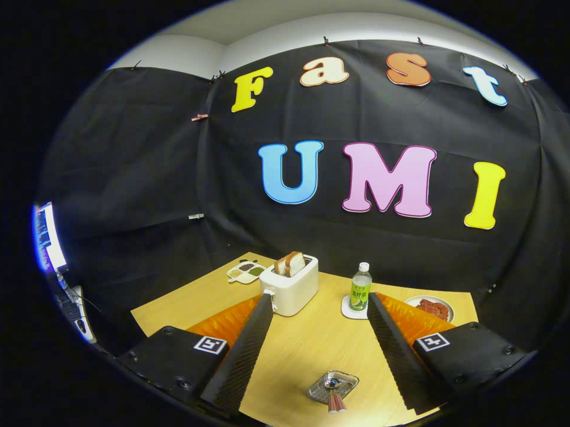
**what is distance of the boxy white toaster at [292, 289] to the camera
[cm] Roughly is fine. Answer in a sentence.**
Along the camera's viewing axis, the boxy white toaster at [292, 289] is 52 centimeters out.

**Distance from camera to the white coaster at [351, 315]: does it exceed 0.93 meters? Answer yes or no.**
no

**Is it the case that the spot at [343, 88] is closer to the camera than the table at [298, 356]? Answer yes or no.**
no

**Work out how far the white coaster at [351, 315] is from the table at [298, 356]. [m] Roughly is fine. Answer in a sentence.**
The white coaster at [351, 315] and the table at [298, 356] sit about 0.23 meters from each other.

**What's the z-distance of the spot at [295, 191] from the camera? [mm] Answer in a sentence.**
The spot at [295, 191] is at a depth of 848 millimeters.

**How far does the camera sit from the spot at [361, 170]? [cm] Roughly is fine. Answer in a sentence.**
The distance from the camera to the spot at [361, 170] is 67 centimeters.

